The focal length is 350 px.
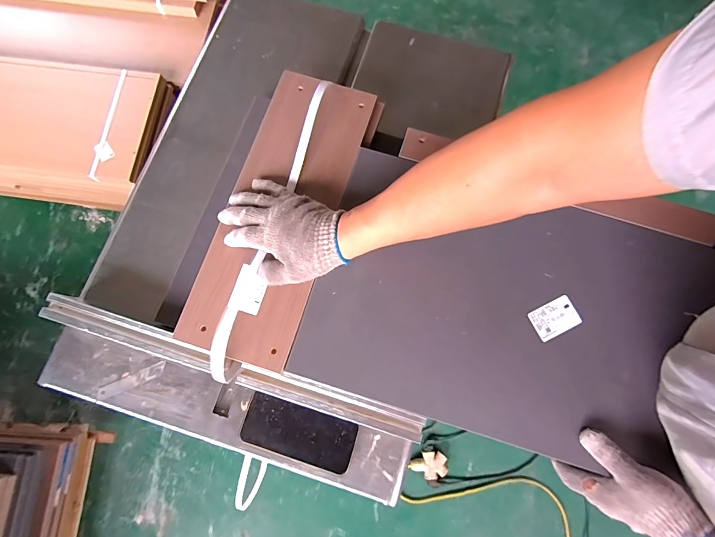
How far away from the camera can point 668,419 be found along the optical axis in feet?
1.155

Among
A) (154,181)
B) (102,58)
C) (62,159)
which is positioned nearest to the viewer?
(154,181)

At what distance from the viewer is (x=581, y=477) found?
0.448 m

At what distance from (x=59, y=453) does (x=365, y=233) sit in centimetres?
120.9

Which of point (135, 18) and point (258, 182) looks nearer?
point (258, 182)

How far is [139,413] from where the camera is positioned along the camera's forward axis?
19.89 inches

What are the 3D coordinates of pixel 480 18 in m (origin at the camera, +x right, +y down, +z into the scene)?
(0.620, -1.259, 1.772)

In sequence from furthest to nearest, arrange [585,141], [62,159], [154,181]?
1. [62,159]
2. [154,181]
3. [585,141]

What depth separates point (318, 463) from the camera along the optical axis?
1.563 ft

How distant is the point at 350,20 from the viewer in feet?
2.137

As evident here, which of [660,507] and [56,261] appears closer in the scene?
[660,507]

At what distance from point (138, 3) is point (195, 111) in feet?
3.859

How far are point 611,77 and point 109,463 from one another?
1551mm

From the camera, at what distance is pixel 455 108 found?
0.634 metres

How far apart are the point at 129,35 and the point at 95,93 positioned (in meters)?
0.347

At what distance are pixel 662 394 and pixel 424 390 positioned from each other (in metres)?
0.243

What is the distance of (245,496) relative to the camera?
792 mm

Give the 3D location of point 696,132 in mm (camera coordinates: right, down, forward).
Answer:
(183, -74, 191)

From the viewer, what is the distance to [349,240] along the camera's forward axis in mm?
410

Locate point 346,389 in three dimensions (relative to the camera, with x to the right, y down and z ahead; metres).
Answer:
(-0.013, 0.152, 0.444)

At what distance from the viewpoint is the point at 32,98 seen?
112.2cm

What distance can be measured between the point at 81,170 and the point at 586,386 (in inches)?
55.68

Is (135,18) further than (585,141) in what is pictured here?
Yes
